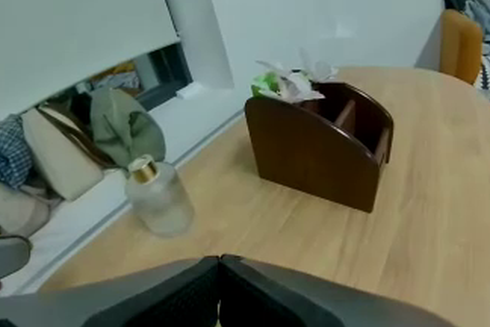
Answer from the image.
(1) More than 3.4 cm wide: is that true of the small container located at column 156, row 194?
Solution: Yes
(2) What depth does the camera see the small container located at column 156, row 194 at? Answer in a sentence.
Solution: Along the camera's viewing axis, the small container located at column 156, row 194 is 25.3 cm out.
